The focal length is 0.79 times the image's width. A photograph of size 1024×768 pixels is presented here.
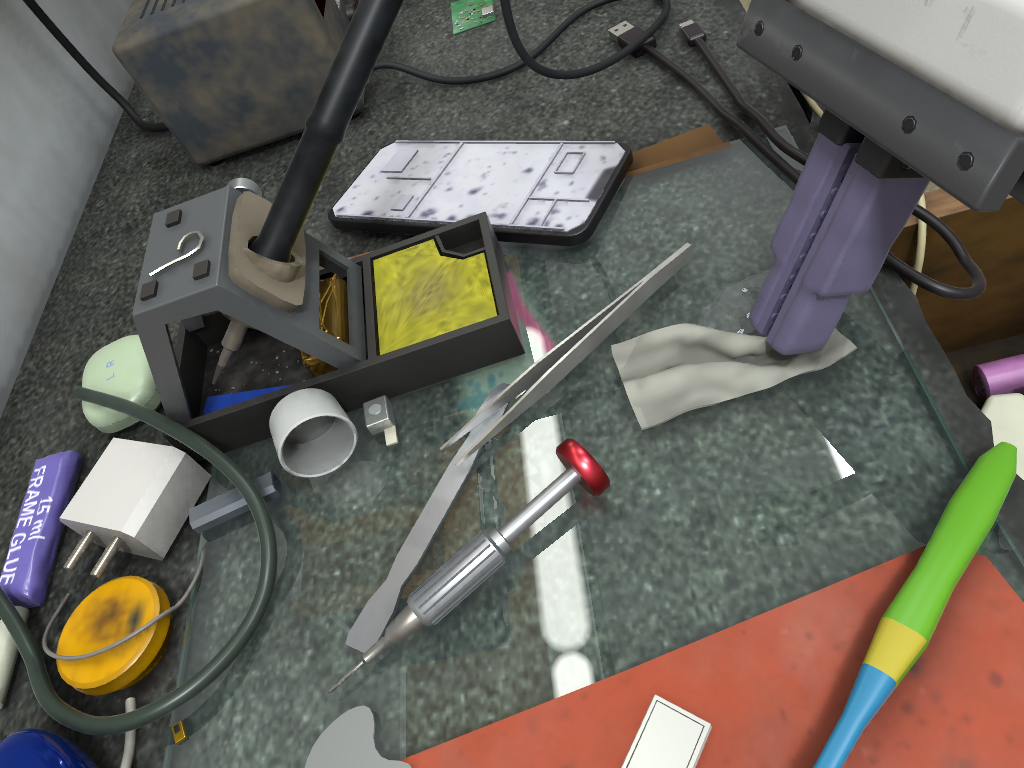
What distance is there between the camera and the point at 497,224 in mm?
388

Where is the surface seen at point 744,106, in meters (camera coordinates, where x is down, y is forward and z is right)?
(-0.136, 0.400, 0.114)

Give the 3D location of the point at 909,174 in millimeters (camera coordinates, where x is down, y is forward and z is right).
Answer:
(-63, 244, 119)

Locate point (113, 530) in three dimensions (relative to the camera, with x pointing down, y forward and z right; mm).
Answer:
(59, 326, -159)

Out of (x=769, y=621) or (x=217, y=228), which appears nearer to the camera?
(x=769, y=621)

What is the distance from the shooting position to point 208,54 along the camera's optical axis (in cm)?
47.2

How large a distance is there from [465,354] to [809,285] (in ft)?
0.45

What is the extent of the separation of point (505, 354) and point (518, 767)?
162mm

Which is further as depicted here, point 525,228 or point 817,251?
point 525,228

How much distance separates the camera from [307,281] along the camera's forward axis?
0.34m

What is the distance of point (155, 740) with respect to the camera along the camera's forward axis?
293mm

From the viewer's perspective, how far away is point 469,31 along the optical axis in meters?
0.54

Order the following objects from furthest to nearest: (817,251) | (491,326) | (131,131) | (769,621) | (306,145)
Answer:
(131,131) → (491,326) → (306,145) → (817,251) → (769,621)

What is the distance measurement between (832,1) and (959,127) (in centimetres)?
5.9

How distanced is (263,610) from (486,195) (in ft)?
0.73

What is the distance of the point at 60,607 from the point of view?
339mm

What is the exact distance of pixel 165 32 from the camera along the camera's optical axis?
18.14 inches

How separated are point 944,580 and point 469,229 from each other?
9.49 inches

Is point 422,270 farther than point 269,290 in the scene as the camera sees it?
Yes

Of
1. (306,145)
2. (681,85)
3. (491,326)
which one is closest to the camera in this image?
(306,145)

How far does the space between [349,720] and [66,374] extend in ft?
0.93

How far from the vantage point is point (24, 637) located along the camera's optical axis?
1.059ft

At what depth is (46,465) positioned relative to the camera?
383mm
